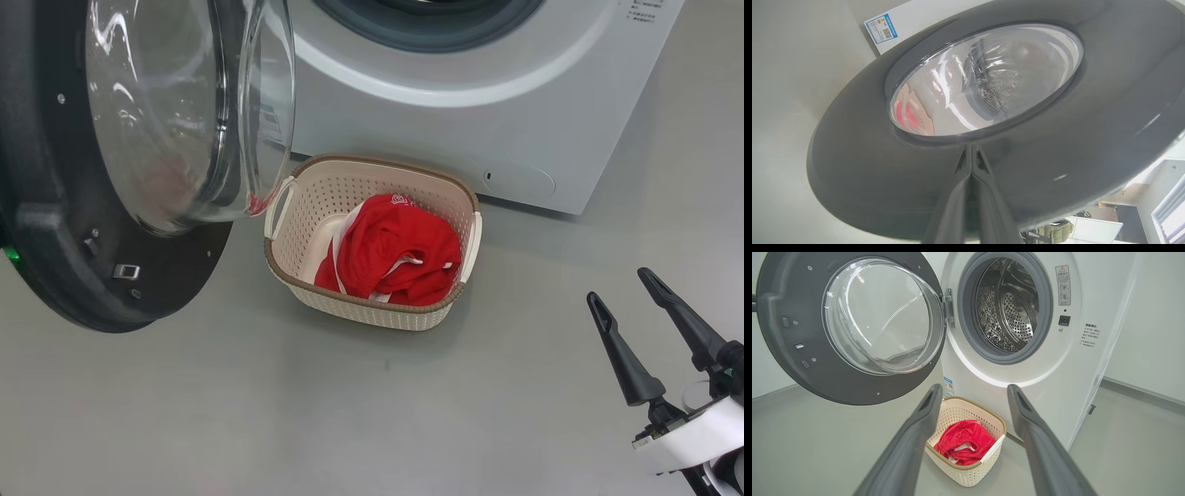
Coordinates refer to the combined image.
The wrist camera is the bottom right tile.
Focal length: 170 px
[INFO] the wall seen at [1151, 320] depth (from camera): 628 millimetres
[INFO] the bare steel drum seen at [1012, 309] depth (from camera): 459 millimetres
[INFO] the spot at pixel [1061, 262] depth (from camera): 311 millimetres
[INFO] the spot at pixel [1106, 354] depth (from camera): 319 millimetres
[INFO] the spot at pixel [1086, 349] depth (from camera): 331 millimetres
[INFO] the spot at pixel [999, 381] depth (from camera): 559 millimetres
